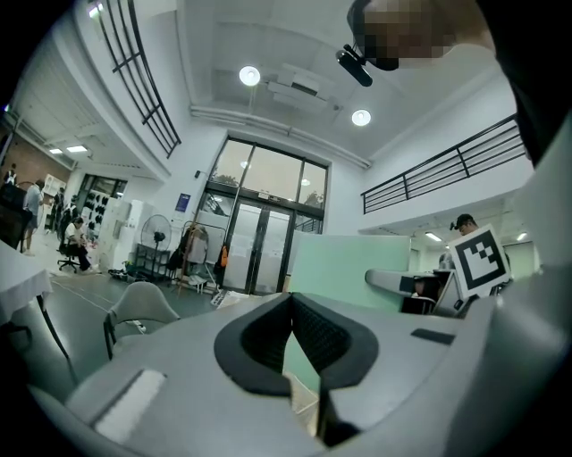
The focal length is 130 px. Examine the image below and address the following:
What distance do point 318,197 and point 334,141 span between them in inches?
81.28

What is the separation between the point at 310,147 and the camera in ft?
12.49

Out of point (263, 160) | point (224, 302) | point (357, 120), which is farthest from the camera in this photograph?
point (263, 160)

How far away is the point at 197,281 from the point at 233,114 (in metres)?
4.25

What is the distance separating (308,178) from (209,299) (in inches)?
159.99

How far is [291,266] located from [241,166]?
306.9 cm

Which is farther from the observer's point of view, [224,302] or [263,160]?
[263,160]

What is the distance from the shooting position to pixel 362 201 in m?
4.00

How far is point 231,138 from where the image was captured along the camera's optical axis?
138.63 inches

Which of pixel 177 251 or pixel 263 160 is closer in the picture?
pixel 177 251

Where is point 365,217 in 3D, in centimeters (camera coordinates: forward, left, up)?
(364.8, -229.3, 29.5)

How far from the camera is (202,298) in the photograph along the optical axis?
2.12m

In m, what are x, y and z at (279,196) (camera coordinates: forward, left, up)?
(3.636, 0.218, 0.840)

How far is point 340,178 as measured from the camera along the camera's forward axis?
3911mm

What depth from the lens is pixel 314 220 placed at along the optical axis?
3818 millimetres

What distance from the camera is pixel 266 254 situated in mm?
3253

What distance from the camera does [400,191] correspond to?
273.3 cm
